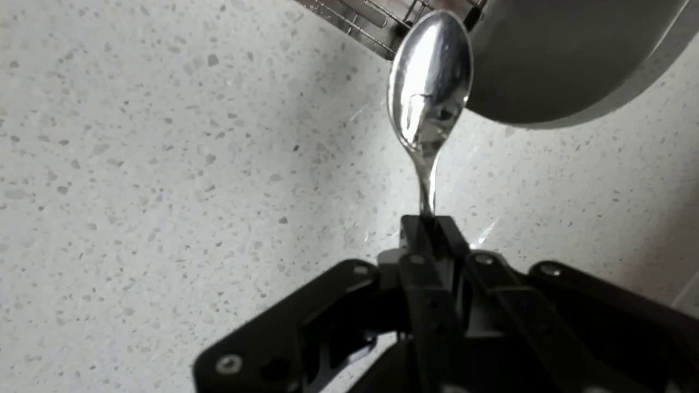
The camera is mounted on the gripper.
Prompt: Is there a silver spoon in this image? (Y/N)
Response: Y.

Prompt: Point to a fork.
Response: Not in the image.

Prompt: How far is it from point [509, 290] over to point [314, 228]? Give it in metres. Number only.
Response: 0.109

Prompt: Please determine whether point [212, 67] is closer to the camera than point [599, 141]. (Y/N)
Response: Y.

